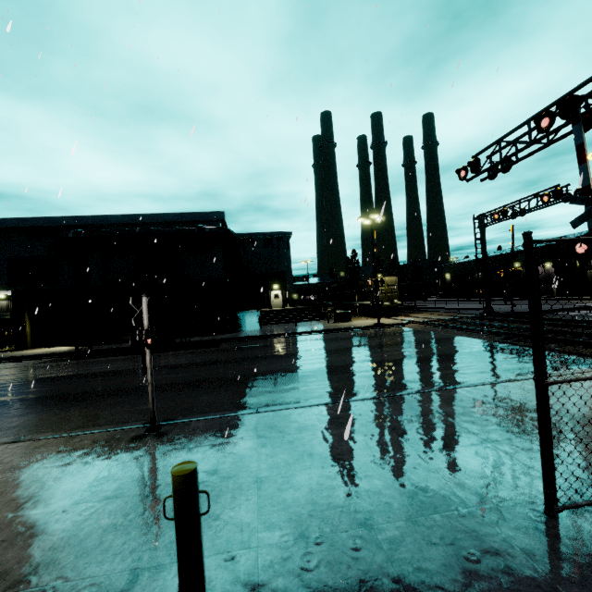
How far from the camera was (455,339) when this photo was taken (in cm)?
1622

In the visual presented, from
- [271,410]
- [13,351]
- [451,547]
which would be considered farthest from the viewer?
[13,351]

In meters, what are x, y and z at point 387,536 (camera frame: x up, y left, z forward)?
(-2.53, -0.96, 3.11)

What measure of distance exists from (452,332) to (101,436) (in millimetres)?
18279

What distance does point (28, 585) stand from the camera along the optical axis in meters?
2.85

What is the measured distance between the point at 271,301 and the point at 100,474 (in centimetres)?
3643

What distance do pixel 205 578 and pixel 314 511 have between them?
1319 millimetres

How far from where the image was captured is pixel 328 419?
6180 mm

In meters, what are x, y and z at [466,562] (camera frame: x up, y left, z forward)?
(-2.48, -1.59, 2.75)

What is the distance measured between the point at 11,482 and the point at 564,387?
1117 centimetres

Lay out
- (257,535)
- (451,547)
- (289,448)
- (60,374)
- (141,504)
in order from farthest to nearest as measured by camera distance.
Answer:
1. (60,374)
2. (289,448)
3. (141,504)
4. (257,535)
5. (451,547)

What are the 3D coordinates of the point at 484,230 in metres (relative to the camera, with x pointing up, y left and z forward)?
(5.80, -16.75, 26.34)

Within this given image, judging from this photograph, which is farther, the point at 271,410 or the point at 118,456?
the point at 271,410

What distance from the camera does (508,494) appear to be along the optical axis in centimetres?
360

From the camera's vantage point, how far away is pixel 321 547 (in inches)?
120

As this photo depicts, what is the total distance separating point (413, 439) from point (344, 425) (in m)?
1.29

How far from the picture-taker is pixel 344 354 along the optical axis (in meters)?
14.1

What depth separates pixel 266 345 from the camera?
18.9 m

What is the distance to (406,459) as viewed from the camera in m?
4.51

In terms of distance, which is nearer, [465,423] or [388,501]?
[388,501]

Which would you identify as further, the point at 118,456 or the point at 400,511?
the point at 118,456

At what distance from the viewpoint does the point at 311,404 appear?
23.1ft

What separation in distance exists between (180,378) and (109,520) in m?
8.40
